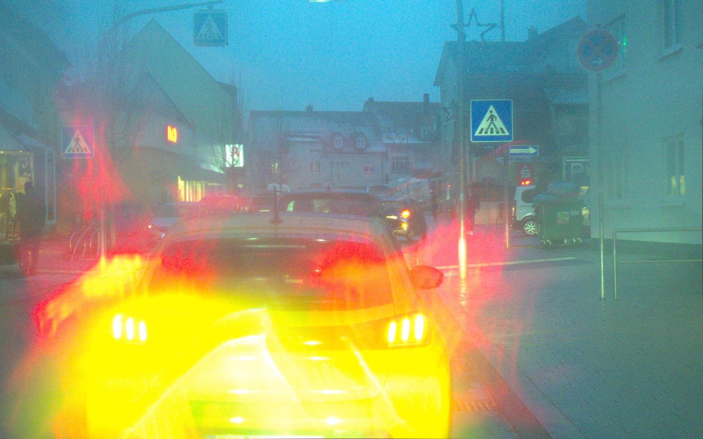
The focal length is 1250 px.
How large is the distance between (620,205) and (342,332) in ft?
77.2

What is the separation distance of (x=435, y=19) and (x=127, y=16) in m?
13.6

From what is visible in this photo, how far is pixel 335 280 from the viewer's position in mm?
5618

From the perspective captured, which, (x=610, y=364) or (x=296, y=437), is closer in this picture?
(x=296, y=437)

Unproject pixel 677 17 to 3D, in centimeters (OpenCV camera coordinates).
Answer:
(620, -371, 2368)

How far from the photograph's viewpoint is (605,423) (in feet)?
27.2

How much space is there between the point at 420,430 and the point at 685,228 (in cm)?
1860

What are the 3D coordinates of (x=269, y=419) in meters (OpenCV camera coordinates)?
(-0.34, 0.86, 5.29)

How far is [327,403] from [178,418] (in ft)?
2.10

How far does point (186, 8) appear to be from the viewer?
28464 mm

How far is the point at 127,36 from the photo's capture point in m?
33.4

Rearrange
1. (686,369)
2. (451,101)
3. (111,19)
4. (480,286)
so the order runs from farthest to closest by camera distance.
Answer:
(111,19) > (451,101) > (480,286) > (686,369)

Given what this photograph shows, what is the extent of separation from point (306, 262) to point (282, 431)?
0.84 m

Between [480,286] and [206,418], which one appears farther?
[480,286]

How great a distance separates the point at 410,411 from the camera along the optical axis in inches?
212

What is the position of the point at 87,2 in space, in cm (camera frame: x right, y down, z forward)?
(-593, -480, 2844)

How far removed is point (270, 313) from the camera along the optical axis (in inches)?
213

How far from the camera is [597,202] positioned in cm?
3320

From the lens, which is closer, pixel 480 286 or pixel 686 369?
pixel 686 369

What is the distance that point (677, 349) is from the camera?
461 inches

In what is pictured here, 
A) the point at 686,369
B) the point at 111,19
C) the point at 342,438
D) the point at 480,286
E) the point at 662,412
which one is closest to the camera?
the point at 342,438

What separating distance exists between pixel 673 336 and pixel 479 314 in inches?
144

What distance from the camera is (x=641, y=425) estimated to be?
817 centimetres
